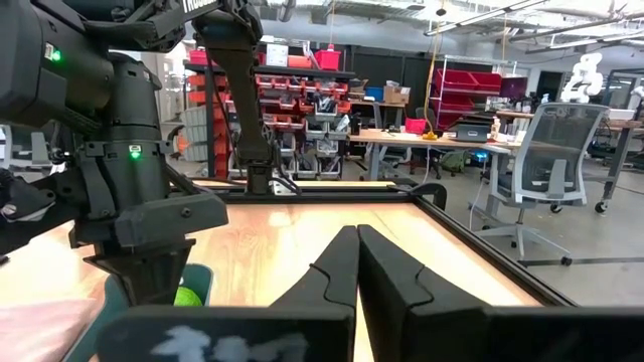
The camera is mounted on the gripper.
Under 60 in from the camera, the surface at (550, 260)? no
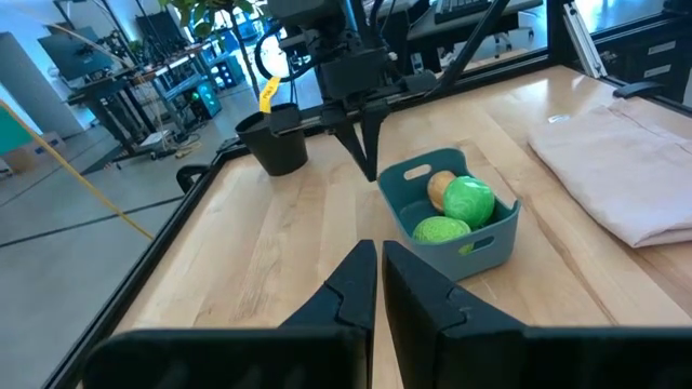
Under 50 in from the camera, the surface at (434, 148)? yes
